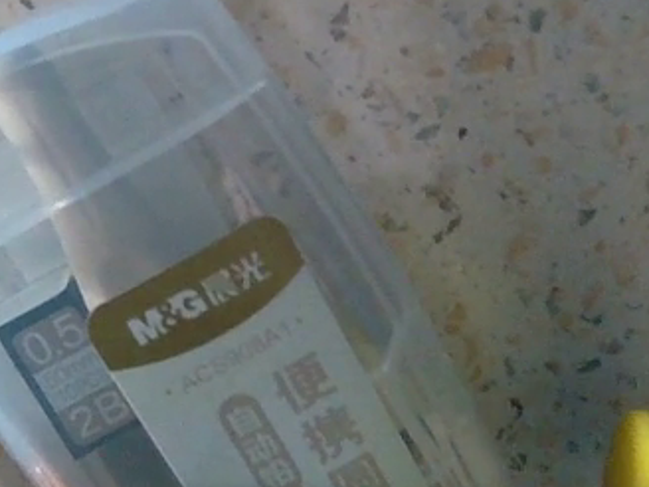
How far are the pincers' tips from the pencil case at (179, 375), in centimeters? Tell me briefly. From the fingertips, the distance to the pencil case at (179, 375) comes to 2.4 cm.
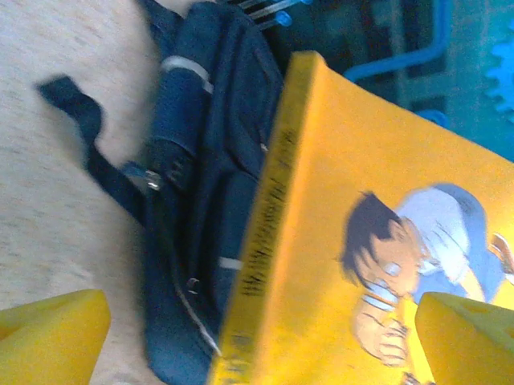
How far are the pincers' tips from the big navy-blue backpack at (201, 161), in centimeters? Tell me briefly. From the fingertips, the distance to the big navy-blue backpack at (201, 161) comes to 22.6 cm.
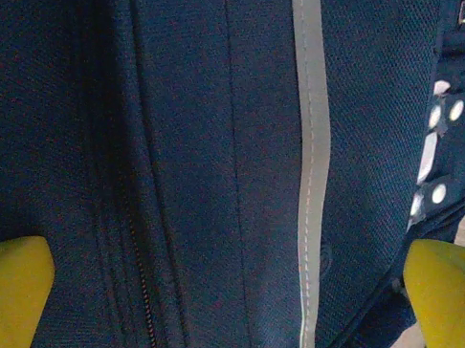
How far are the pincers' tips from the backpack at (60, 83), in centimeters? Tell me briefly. From the fingertips, the distance to the backpack at (60, 83) comes to 5.9 cm.
